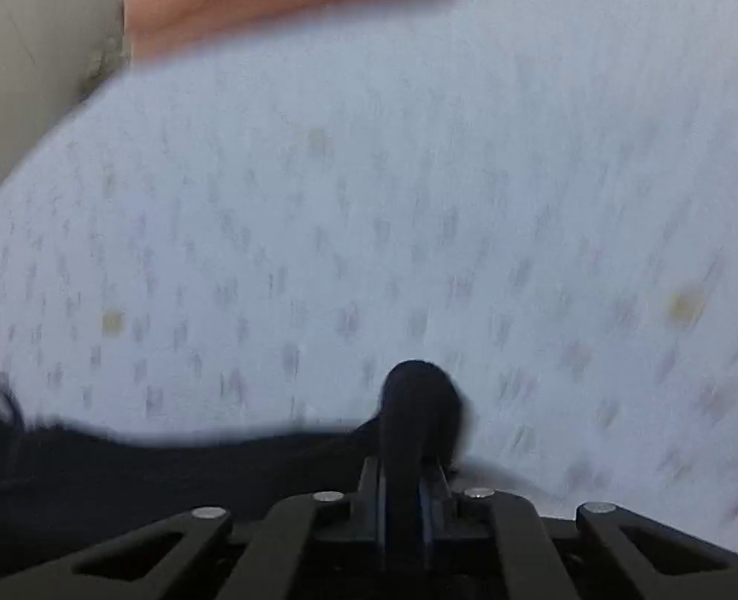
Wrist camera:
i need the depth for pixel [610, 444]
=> About 8.4 in.
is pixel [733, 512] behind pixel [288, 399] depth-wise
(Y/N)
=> N.
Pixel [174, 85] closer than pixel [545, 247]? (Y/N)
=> N.
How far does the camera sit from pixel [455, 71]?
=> About 20.8 in.
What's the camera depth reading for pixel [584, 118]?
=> About 16.2 in.
